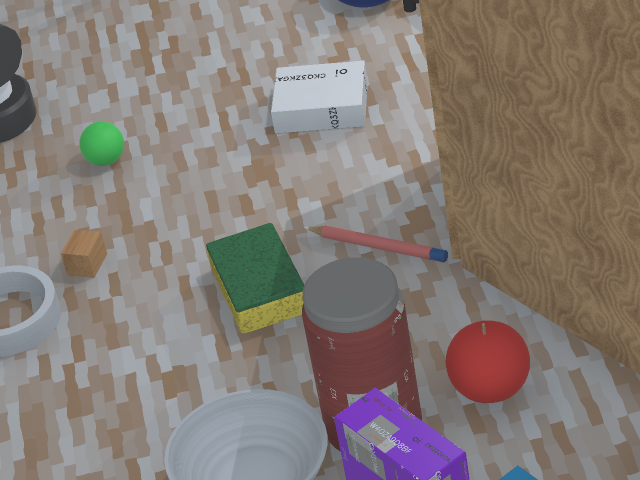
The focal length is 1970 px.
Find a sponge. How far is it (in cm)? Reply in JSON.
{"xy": [256, 277], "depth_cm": 169.4}
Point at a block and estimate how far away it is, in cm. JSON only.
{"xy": [84, 253], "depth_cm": 176.1}
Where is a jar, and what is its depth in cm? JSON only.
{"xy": [357, 337], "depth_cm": 146.8}
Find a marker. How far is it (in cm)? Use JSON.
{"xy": [380, 243], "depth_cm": 174.0}
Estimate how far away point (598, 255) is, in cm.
154.1
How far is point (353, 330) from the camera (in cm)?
146.5
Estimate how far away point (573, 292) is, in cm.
159.8
